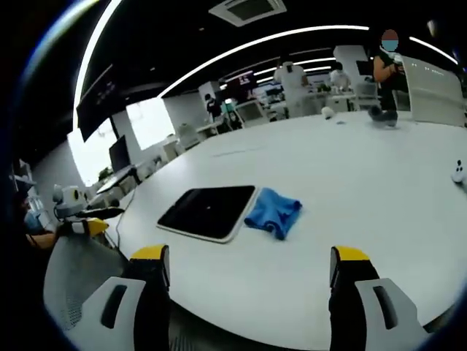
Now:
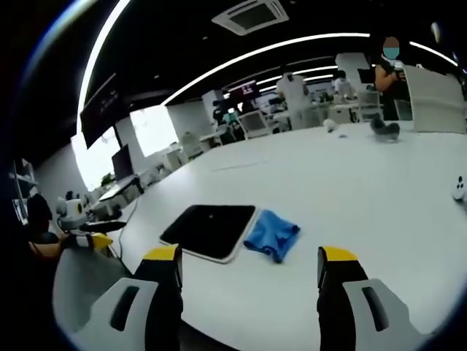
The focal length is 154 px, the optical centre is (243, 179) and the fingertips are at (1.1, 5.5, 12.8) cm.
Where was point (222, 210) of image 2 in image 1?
[221, 191]
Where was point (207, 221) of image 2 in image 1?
[206, 203]
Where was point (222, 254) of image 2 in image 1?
[222, 234]
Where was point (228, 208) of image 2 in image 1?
[226, 189]
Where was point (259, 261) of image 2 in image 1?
[260, 238]
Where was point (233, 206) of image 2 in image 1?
[232, 187]
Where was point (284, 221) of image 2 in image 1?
[286, 198]
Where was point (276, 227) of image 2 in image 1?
[278, 203]
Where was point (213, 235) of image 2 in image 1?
[212, 216]
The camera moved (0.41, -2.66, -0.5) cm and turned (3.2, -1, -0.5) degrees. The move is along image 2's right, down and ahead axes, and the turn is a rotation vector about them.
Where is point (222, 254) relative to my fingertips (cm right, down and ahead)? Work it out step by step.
Same point in image 1: (222, 234)
Lens distortion: too large to triangulate
Depth by eye ≈ 24.5 cm
Right of the camera ≈ -3.6 cm
Down from the camera ≈ 13.2 cm
Offset = (right, down, depth) - fingertips = (-3.6, 13.2, 24.5) - (1.1, 5.5, 12.8) = (-4.7, 7.7, 11.7) cm
Would closing now pinch that exact spot? no
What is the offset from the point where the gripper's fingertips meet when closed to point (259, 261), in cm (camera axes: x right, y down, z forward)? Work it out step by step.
Same point in image 1: (260, 238)
Lens distortion: too large to triangulate
Depth by eye ≈ 21.9 cm
Right of the camera ≈ 2.5 cm
Down from the camera ≈ 13.0 cm
Offset = (right, down, depth) - fingertips = (2.5, 13.0, 21.9) - (1.1, 5.5, 12.8) = (1.4, 7.5, 9.1) cm
Would closing now pinch that exact spot? no
